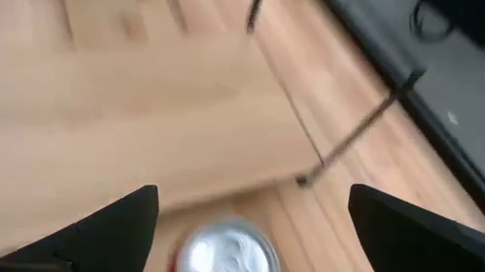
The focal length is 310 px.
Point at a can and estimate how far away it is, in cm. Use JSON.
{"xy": [226, 266], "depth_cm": 16.8}
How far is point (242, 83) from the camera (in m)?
0.340
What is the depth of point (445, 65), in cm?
183.1
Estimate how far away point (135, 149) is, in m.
0.282
